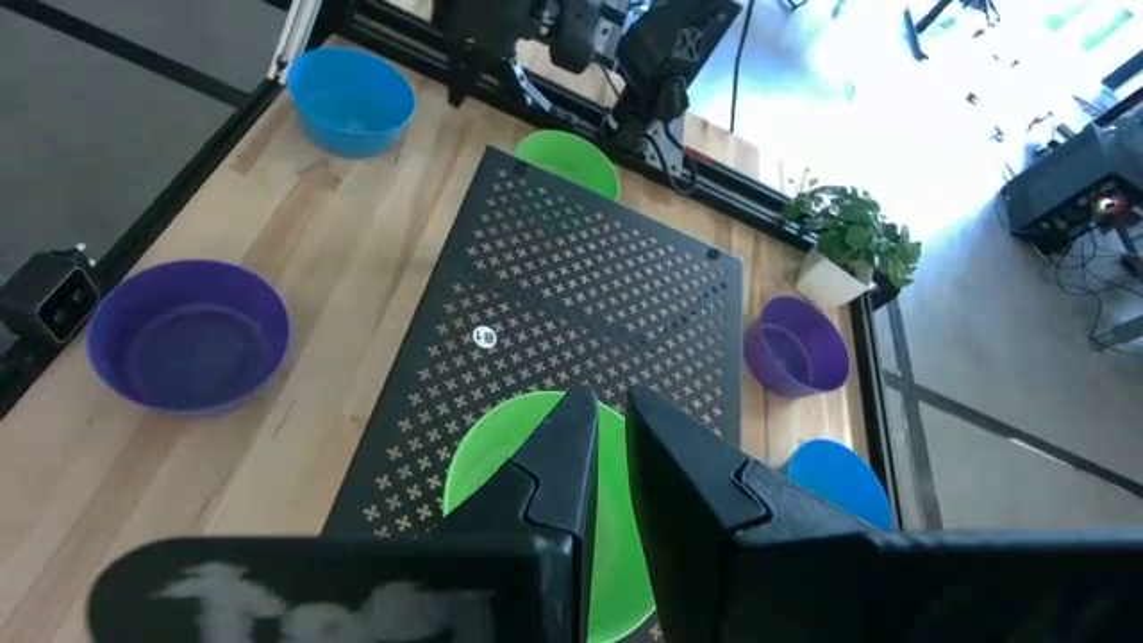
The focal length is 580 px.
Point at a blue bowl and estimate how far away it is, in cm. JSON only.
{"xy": [350, 95], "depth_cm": 60.6}
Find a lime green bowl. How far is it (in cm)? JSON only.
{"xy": [561, 152], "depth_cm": 66.3}
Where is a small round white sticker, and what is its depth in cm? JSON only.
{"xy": [483, 333], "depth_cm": 35.7}
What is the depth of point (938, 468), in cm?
196.2
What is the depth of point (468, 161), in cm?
63.9
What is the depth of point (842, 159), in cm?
284.7
